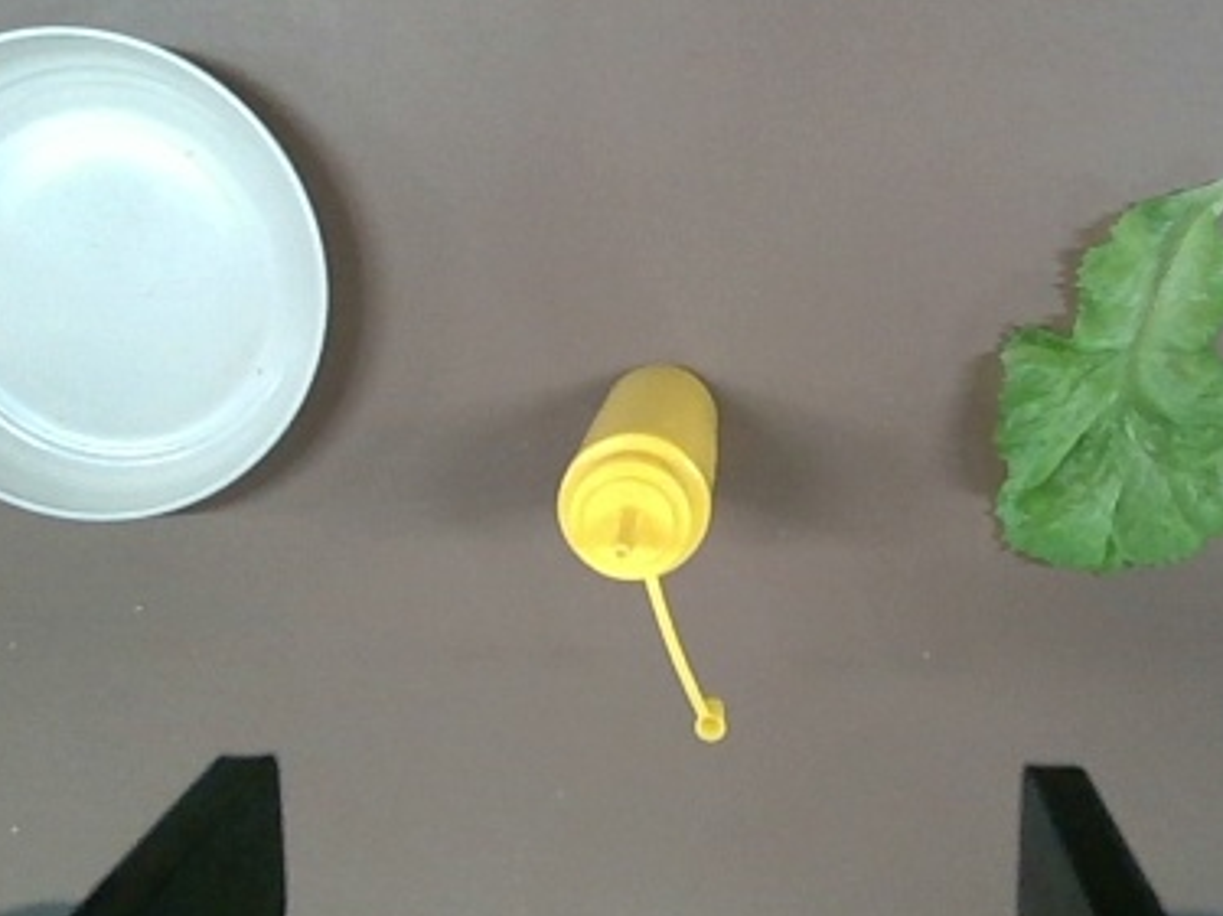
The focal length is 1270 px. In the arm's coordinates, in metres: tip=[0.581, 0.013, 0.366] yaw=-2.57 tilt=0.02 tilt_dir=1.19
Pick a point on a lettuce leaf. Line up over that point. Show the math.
Lettuce leaf: at (1133, 428)
Where the gripper would land: (726, 364)
Gap right in the image ≈ 0.167 m
Gap up in the image ≈ -0.028 m
Image right, in the arm's axes = (cos(yaw), sin(yaw)) = (cos(-2.57), sin(-2.57)) = (-0.841, -0.541)
Image up, in the arm's axes = (-sin(yaw), cos(yaw)) = (0.541, -0.841)
Move = gap right × image right + gap up × image up = 0.167 × (-0.841, -0.541) + (-0.028) × (0.541, -0.841) = (-0.156, -0.067) m
Target = tip + move = (0.581, 0.013) + (-0.156, -0.067) = (0.425, -0.054) m
Distance to move = √((-0.156)² + (-0.067)²) = 0.170 m
Lined up before the move (within 0.02 m)? 0.170 ≥ 0.02, so no
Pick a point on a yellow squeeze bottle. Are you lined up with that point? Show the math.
Yellow squeeze bottle: at (640, 484)
Where the gripper would land: (726, 364)
Gap right in the image ≈ -0.023 m
Gap up in the image ≈ -0.014 m
Image right, in the arm's axes = (cos(yaw), sin(yaw)) = (cos(-2.57), sin(-2.57)) = (-0.841, -0.541)
Image up, in the arm's axes = (-sin(yaw), cos(yaw)) = (0.541, -0.841)
Move = gap right × image right + gap up × image up = -0.023 × (-0.841, -0.541) + (-0.014) × (0.541, -0.841) = (0.012, 0.024) m
Target = tip + move = (0.581, 0.013) + (0.012, 0.024) = (0.593, 0.037) m
Distance to move = √(0.012² + 0.024²) = 0.027 m
Lined up (within 0.02 m)? 0.027 ≥ 0.02, so no
